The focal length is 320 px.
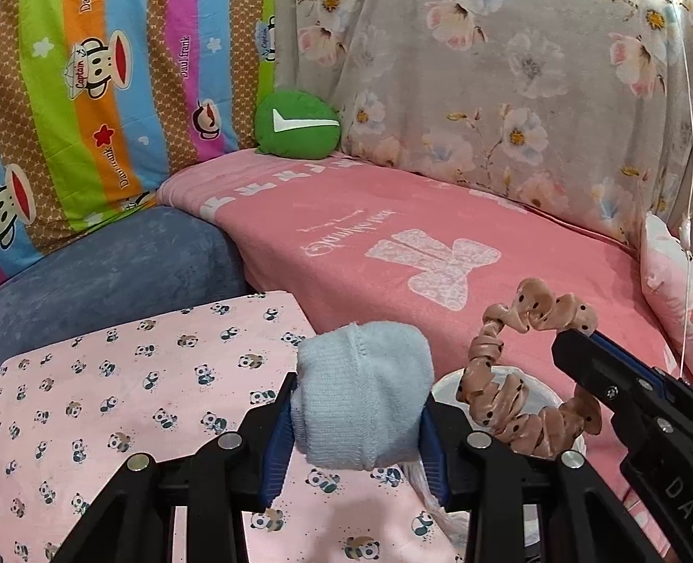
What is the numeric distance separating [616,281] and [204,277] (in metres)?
1.026

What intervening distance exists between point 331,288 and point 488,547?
539 mm

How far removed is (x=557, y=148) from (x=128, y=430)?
1135mm

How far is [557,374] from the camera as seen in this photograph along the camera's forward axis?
0.380 metres

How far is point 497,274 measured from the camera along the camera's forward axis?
0.575m

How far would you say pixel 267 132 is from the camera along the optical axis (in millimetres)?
1129

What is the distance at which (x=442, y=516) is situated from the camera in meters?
0.254

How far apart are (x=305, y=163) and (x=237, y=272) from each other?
0.468m

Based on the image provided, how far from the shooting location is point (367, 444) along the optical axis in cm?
8.7

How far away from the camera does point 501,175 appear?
2.944 feet

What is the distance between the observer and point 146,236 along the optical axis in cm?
75.6

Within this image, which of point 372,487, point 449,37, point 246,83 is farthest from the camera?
point 246,83

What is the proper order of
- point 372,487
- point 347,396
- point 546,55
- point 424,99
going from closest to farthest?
point 347,396
point 372,487
point 546,55
point 424,99

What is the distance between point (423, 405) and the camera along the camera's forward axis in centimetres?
9.1

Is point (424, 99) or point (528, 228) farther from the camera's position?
point (424, 99)

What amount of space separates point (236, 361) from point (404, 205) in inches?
23.13

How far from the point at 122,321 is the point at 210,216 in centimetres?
35.6

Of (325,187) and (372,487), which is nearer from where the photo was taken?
(372,487)

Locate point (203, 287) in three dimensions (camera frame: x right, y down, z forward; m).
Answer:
(-0.363, 0.011, 0.762)

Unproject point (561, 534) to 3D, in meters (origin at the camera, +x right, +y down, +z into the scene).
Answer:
(0.045, 0.052, 0.039)

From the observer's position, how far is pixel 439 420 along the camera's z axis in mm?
80

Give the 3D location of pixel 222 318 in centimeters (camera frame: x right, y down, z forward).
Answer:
(-20.4, 5.9, 49.8)

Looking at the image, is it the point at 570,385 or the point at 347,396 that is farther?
the point at 570,385
